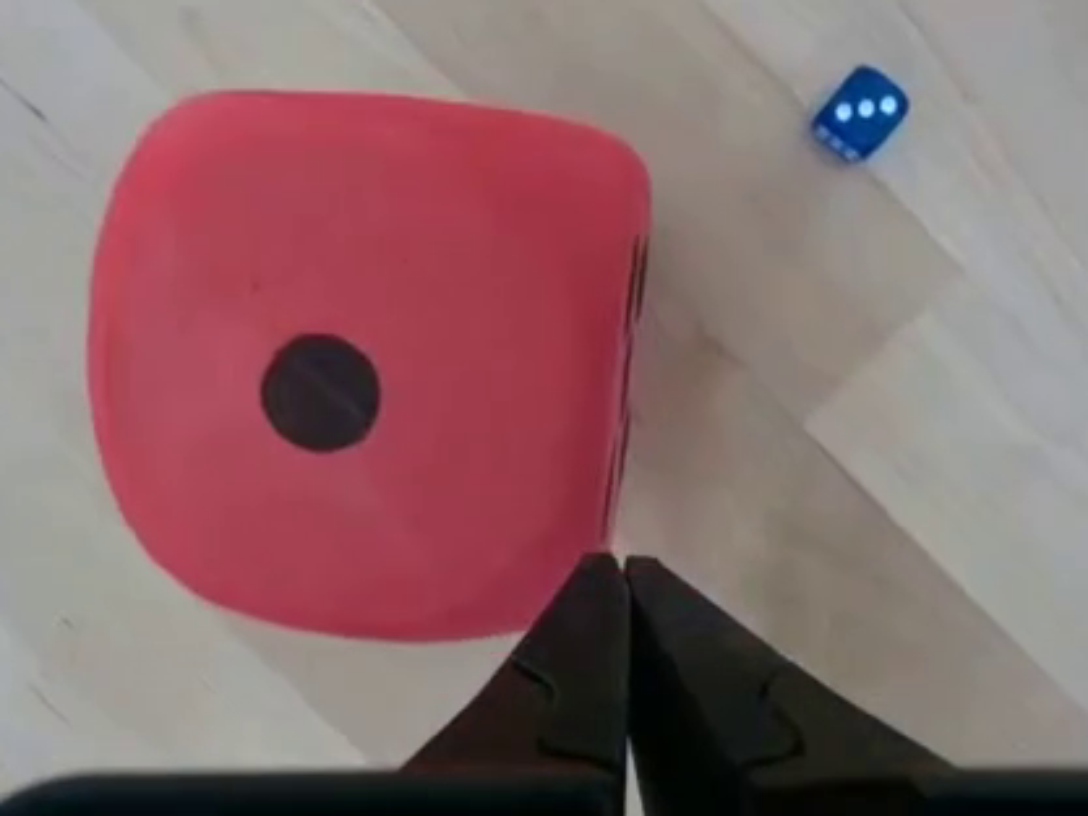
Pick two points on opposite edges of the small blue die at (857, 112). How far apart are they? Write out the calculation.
Real size ≈ 1.3 cm
Opposite edges: (834, 94), (887, 136)
Size in the image = √((887 - 834)² + (136 - 94)²) = 68 px
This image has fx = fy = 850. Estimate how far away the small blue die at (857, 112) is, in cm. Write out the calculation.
Distance from the camera = focal length · real size / size in the image = 850 · 1.3 / 68 = 16.2 cm
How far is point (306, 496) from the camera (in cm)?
12.3
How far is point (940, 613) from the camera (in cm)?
19.5
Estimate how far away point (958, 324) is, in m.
0.18
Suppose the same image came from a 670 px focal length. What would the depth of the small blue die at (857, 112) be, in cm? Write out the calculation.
Distance from the camera = focal length · real size / size in the image = 670 · 1.3 / 68 = 12.8 cm
